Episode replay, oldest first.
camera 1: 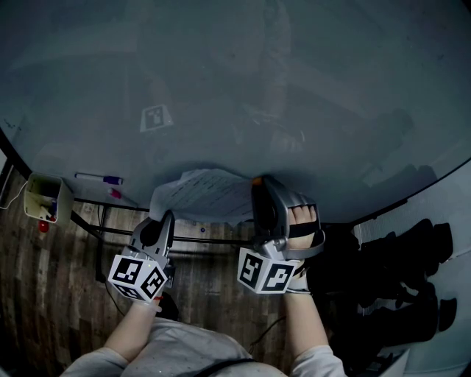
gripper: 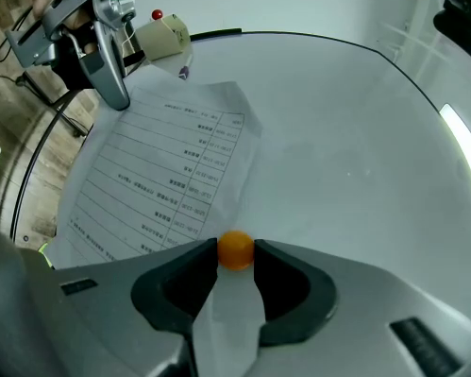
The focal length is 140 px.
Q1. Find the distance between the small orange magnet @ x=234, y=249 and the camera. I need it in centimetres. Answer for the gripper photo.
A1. 11.3 cm.

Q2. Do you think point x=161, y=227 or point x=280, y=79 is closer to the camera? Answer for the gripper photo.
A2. Point x=161, y=227.

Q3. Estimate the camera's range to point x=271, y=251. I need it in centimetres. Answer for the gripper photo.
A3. 9.3 cm.

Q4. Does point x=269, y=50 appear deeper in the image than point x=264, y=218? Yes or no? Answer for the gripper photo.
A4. Yes.

